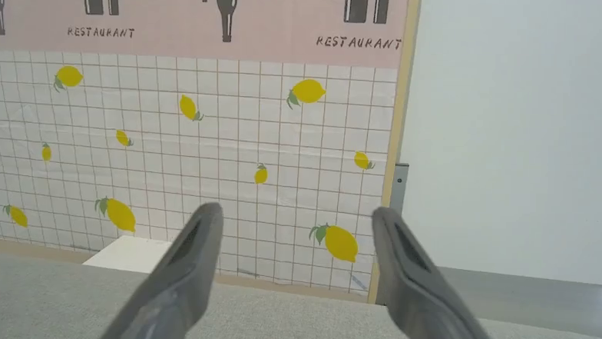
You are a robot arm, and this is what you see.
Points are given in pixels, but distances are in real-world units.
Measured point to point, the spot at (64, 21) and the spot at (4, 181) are 19.9 in apart.
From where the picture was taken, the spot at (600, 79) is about 35.8 in away.
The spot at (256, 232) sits 37.4 in from the camera.
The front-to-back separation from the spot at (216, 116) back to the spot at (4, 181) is 5.5 in.
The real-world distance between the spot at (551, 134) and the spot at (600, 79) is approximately 6.2 in.
